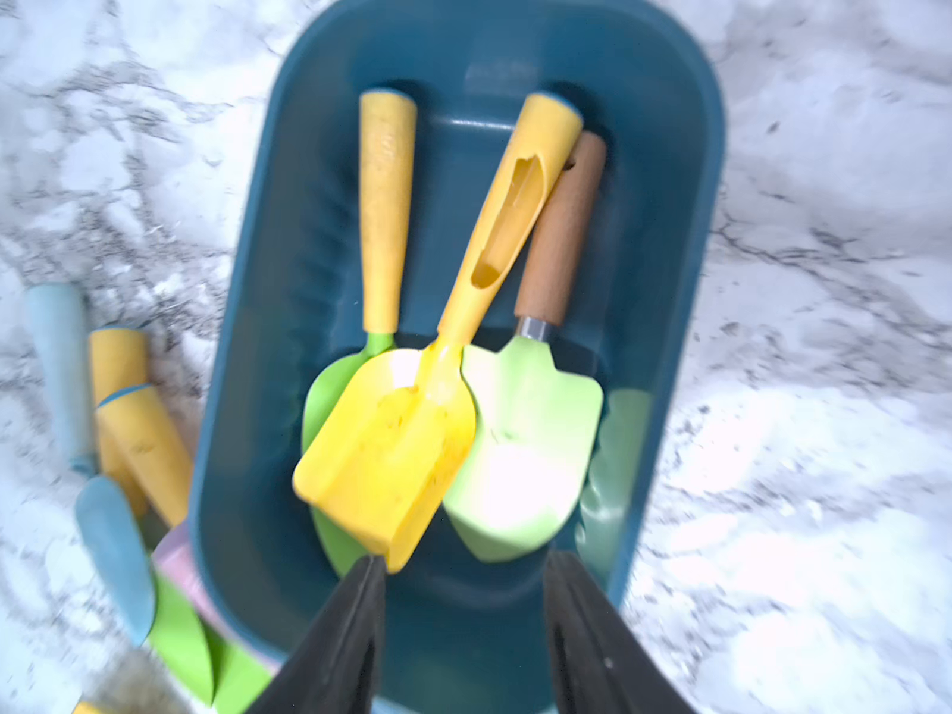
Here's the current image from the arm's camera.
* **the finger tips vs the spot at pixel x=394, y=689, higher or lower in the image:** Higher.
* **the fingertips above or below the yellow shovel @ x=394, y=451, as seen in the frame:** Below.
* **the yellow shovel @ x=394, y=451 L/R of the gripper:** Left.
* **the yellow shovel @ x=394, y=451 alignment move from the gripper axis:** 0.030 m to the left, then 0.035 m down.
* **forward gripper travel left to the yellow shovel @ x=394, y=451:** 0.088 m.
